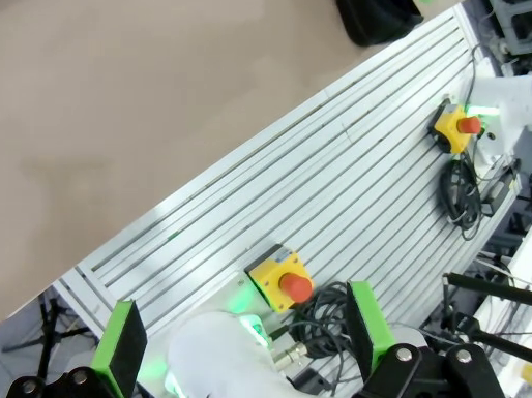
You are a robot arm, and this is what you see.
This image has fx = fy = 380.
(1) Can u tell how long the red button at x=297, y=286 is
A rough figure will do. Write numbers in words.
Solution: Five centimetres
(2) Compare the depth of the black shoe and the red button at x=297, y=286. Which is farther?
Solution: The red button
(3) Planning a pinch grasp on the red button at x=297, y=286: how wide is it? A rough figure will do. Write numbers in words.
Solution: Four centimetres
